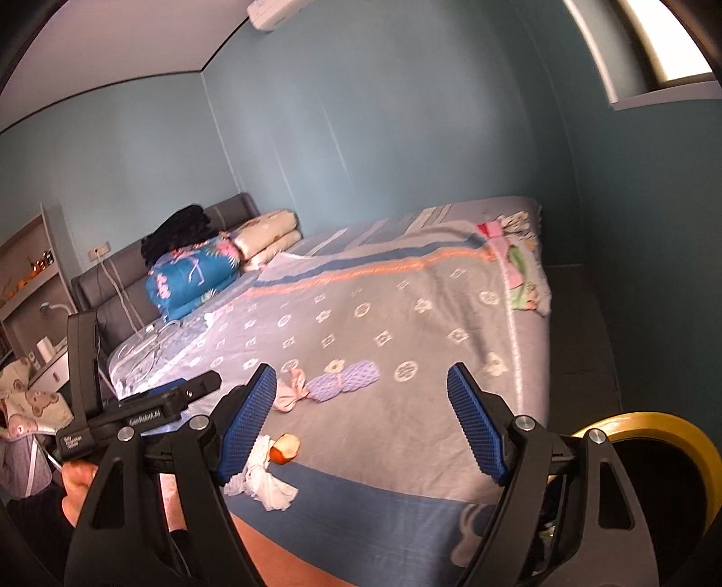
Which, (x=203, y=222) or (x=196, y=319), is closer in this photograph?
(x=196, y=319)

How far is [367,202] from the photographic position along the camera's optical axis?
185.9 centimetres

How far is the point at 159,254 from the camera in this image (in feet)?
4.551

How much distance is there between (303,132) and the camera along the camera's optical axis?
1799mm

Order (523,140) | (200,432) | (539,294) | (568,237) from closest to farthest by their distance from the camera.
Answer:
(200,432) < (539,294) < (523,140) < (568,237)

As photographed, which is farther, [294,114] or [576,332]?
[294,114]

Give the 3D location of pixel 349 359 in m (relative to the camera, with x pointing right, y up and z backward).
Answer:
(-0.029, -0.136, -0.559)

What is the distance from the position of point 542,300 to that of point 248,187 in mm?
2597

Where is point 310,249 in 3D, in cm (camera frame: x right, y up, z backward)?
(-34.8, 28.4, -177.3)

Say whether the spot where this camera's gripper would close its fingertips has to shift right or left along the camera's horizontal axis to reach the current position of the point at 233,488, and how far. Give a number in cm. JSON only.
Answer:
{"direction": "left", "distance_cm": 18.8}

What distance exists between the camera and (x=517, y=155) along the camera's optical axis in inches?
47.53

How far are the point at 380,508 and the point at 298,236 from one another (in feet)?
7.188

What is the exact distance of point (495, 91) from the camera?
1.071 m

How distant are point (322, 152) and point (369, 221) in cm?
62.6

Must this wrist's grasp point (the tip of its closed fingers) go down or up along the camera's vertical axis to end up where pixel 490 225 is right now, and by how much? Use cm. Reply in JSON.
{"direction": "up", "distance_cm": 25.2}

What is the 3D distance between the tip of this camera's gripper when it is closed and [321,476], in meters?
0.292

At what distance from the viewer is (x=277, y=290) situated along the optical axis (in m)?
1.074

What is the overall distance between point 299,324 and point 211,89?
282.5 cm

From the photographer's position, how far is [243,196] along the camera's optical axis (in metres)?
2.386

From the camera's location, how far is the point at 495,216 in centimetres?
110.6

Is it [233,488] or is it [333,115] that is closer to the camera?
[233,488]

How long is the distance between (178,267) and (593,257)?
2.259m

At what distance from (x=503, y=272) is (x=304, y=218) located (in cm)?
191.9

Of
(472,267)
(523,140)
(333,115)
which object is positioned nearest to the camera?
(472,267)

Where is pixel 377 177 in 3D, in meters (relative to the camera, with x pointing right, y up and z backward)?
(0.094, 0.761, -1.724)

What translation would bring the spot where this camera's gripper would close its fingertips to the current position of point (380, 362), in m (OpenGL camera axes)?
(0.031, -0.095, -0.384)

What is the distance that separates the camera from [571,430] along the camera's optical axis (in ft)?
1.907
